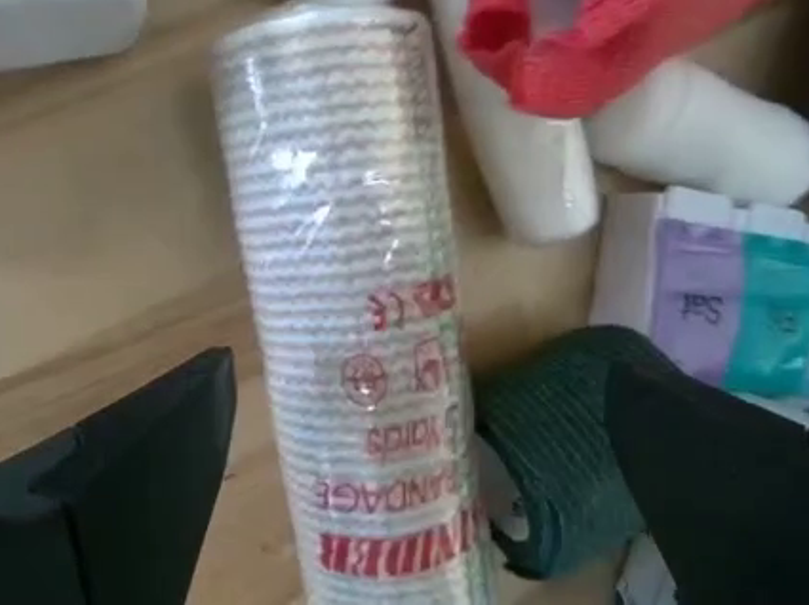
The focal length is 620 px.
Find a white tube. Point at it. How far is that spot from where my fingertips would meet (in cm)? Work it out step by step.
Where the fingertips would meet: at (422, 376), depth ≈ 11.0 cm
White tube: at (688, 132), depth ≈ 16.3 cm
Ahead = object depth − fingertip depth = 16.3 − 11.0 = 5.3 cm
Right of the fingertips ≈ 7.6 cm
Down from the fingertips ≈ -5.5 cm
Distance = √(ahead² + right² + down²) = √(5.3² + 7.6² + (-5.5)²) = 10.8 cm
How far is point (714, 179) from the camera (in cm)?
17.5
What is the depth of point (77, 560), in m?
0.058
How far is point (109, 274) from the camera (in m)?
0.142
